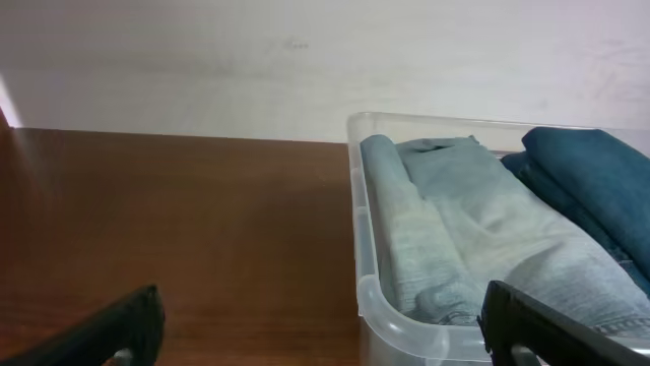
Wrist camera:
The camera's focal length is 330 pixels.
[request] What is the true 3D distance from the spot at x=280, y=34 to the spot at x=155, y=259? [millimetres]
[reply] 398 mm
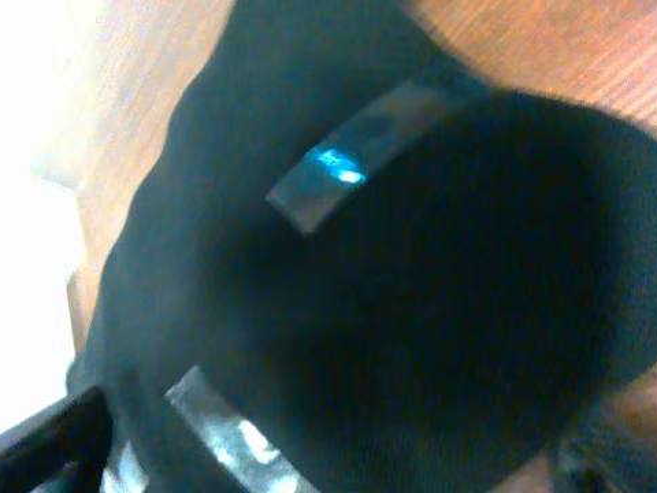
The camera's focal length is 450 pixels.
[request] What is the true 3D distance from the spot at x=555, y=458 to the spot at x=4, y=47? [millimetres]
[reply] 620 mm
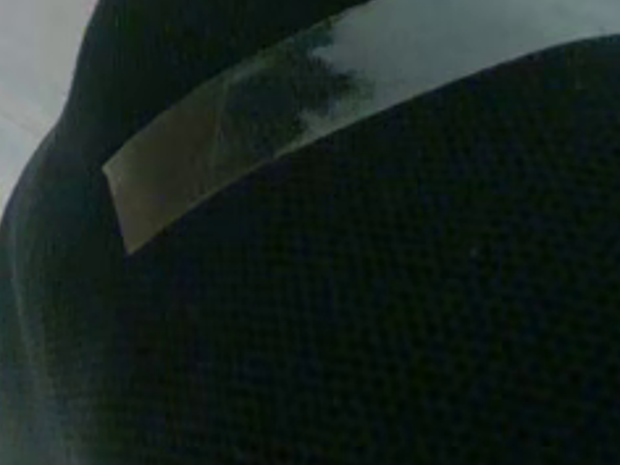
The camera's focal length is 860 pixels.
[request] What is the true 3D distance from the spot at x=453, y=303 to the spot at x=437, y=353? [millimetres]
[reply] 4 mm
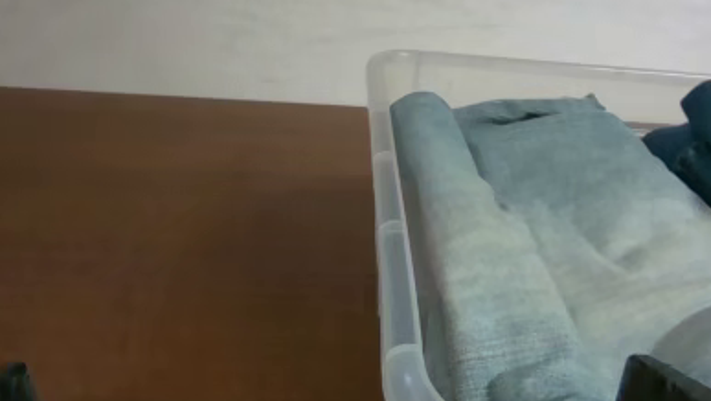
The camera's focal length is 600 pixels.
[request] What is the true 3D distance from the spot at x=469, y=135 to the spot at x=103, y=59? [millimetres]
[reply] 433 mm
